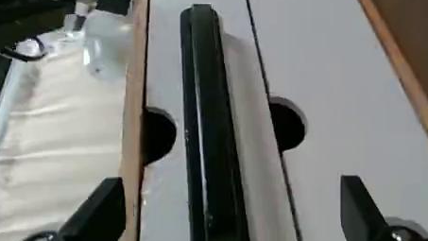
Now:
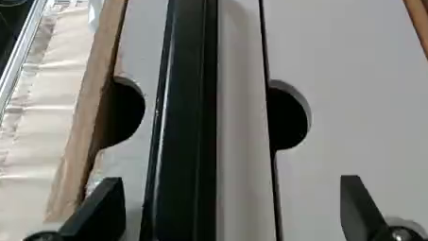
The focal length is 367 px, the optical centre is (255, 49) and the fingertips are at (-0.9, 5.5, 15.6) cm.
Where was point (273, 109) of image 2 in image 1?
[276, 120]
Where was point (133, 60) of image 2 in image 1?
[160, 93]
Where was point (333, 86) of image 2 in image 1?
[322, 97]
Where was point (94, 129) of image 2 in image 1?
[139, 150]
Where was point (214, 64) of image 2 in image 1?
[227, 89]
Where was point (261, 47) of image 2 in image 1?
[260, 71]
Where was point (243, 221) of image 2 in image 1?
[266, 209]
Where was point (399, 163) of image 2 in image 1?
[380, 154]
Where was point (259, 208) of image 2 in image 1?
[276, 200]
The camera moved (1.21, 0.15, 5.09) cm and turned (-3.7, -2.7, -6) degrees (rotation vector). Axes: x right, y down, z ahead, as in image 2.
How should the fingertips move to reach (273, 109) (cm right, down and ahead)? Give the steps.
In image 1: (276, 120)
Lens distortion: small
With the camera's turn undone = (276, 120) rotated by (3.7, 2.7, 6) degrees = (287, 99)
Parallax in x = 287 - 273 = 14 px
Pixels from centre = 287 - 255 = 32 px
Depth = (focal length * move right - pixels from centre * move ahead) / parallax = (367 * 1.21 - 32 * 5.09) / 14 = (444.07 - 162.88) / 14 = 281.19 / 14 = 20.1 cm
Right of the camera = (x - centre x) * depth / focal length = (273 - 255) * 20.1 / 367 = 1.0 cm
Down from the camera = (y - centre y) * depth / focal length = (109 - 49) * 20.1 / 367 = 3.3 cm
Offset = (right, down, depth) - fingertips = (1.0, 3.3, 20.1) - (-0.9, 5.5, 15.6) = (1.9, -2.2, 4.5) cm
Between the fingers? no
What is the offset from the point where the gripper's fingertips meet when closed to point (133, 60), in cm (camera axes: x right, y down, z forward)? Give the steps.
In image 1: (160, 93)
Lens distortion: small
With the camera's turn undone = (160, 93) rotated by (3.7, 2.7, 6) degrees = (176, 60)
Parallax in x = 176 - 133 = 43 px
Pixels from centre = 176 - 255 = -79 px
Depth = (focal length * move right - pixels from centre * move ahead) / parallax = (367 * 1.21 - (-79) * 5.09) / 43 = (444.07 - (-402.11)) / 43 = 846.18 / 43 = 19.7 cm
Right of the camera = (x - centre x) * depth / focal length = (133 - 255) * 19.7 / 367 = -6.5 cm
Down from the camera = (y - centre y) * depth / focal length = (60 - 49) * 19.7 / 367 = 0.6 cm
Offset = (right, down, depth) - fingertips = (-6.5, 0.6, 19.7) - (-0.9, 5.5, 15.6) = (-5.6, -4.9, 4.1) cm
Between the fingers? no
